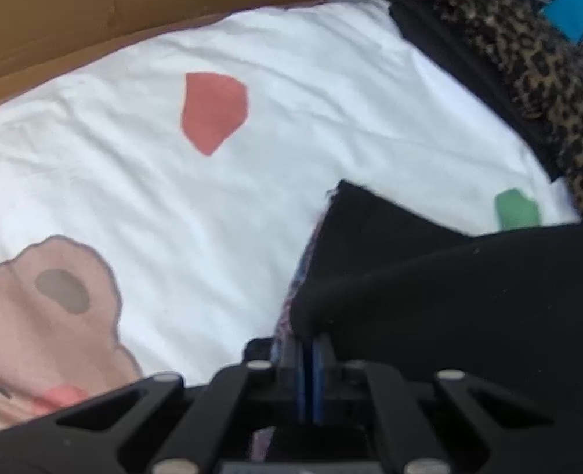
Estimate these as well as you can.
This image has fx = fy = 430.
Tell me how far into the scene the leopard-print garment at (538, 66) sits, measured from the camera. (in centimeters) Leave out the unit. 30.5
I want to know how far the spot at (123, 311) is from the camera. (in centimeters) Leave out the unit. 21.3
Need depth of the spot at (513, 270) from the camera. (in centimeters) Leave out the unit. 20.1
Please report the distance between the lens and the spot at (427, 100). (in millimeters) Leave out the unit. 347
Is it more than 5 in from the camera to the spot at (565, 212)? yes
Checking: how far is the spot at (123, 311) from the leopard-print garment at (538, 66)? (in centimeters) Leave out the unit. 37.0
